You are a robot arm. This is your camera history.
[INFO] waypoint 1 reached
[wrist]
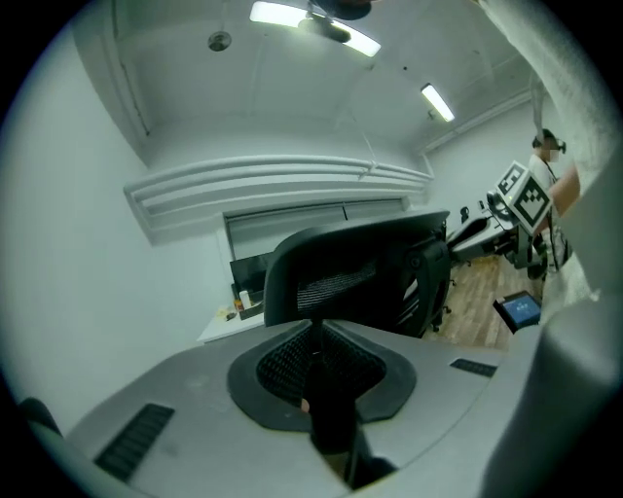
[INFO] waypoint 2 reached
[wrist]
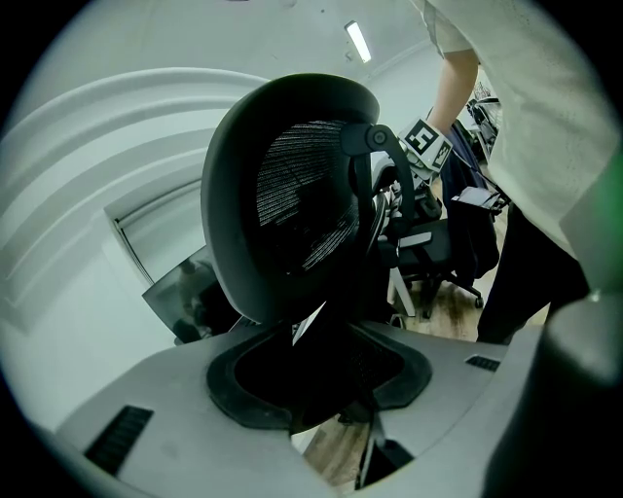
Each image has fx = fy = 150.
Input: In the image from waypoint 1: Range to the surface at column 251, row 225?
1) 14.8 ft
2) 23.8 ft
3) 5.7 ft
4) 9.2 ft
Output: 3)
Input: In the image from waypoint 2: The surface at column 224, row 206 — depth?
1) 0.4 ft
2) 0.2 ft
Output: 2)
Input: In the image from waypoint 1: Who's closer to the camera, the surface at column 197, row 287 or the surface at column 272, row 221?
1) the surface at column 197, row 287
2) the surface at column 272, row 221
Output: 1)
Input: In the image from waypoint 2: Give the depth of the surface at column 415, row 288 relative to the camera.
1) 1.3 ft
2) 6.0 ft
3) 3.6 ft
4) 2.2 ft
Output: 3)
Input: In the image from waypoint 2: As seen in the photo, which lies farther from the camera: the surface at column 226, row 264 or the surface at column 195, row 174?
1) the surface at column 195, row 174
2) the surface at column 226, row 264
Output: 1)
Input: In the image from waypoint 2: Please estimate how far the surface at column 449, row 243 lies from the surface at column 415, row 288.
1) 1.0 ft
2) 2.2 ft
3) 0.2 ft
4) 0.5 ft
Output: 2)
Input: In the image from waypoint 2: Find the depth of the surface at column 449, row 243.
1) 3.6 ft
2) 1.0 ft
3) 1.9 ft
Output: 3)
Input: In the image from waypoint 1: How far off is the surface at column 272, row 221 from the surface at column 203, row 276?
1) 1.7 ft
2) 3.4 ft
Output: 2)
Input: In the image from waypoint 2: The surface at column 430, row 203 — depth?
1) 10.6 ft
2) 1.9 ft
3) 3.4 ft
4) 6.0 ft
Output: 3)
